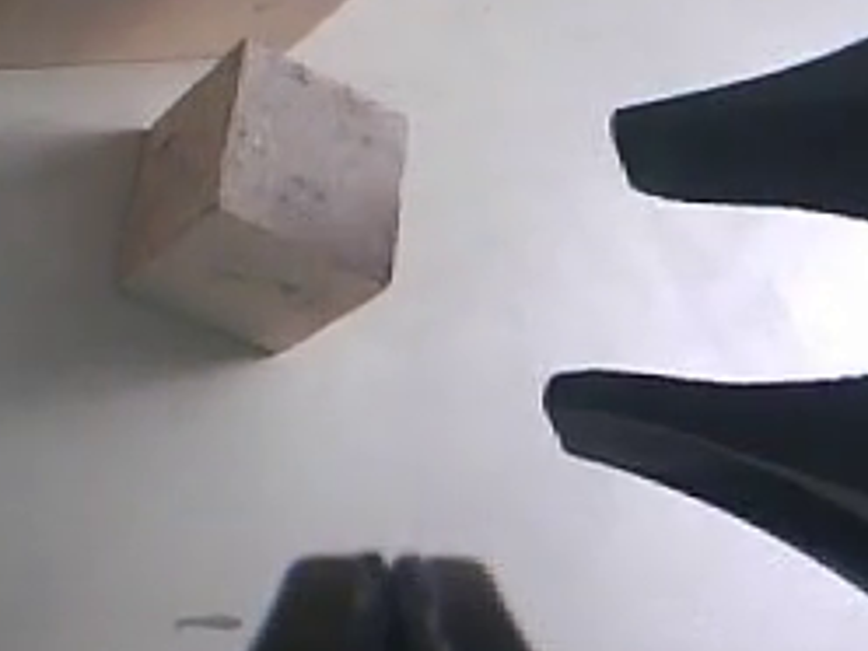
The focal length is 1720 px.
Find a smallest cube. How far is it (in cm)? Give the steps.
Position in the image: (264, 215)
Endpoints: (217, 326), (324, 78)
Span in the image = √((324 − 217)² + (326 − 78)²) = 270 px
Real span ≈ 5.2 cm
Depth = focal length × real span / span in the image = 1720 × 5.2 / 270 = 33.1 cm
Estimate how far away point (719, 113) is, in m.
0.31
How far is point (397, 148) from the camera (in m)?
0.33
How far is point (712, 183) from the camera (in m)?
0.31
